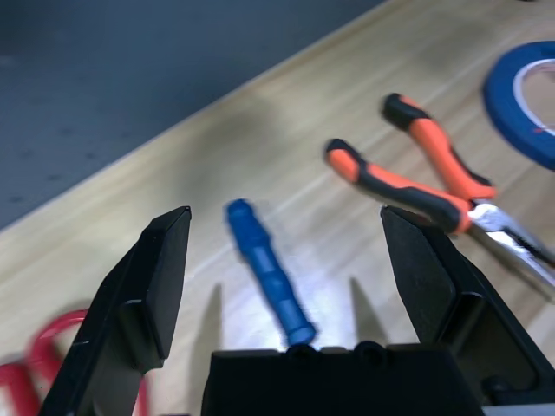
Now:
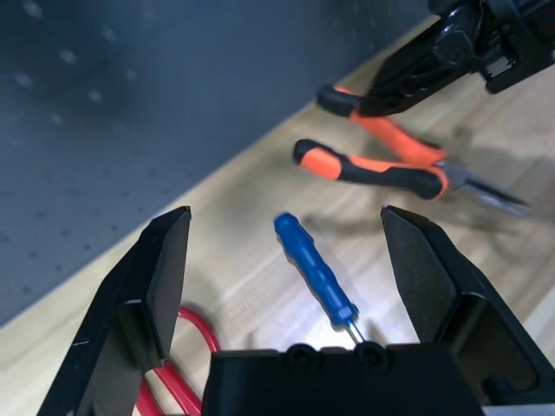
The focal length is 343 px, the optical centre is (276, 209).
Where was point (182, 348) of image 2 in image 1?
hidden
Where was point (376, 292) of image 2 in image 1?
[341, 306]
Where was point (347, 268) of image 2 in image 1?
[309, 273]
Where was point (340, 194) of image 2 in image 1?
[308, 179]
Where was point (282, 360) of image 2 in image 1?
on the gripper
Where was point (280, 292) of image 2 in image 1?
[225, 299]
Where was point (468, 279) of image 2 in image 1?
on the gripper
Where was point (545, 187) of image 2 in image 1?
[540, 193]
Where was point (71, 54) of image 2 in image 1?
out of view
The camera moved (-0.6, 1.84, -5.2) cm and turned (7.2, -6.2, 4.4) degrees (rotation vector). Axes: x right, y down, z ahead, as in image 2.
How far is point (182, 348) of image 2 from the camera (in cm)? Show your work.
Match in image 1: hidden, so can't triangulate
Estimated depth ≈ 23.3 cm
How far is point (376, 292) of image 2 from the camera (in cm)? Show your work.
Match in image 1: (341, 306)
Lens distortion: small
With the camera's turn undone = (341, 306) rotated by (-7.2, 6.2, -4.4) degrees = (394, 351)
Disparity in y = 351 − 292 = 59 px
Pixels from centre = 351 − 209 = 142 px
Depth = (focal length × move down − pixels from centre × move ahead) ÷ disparity = (343 × 1.84 − 142 × (-5.2)) ÷ 59 = (631.12 − (-738.4)) ÷ 59 = 1369.52 ÷ 59 = 23.2 cm
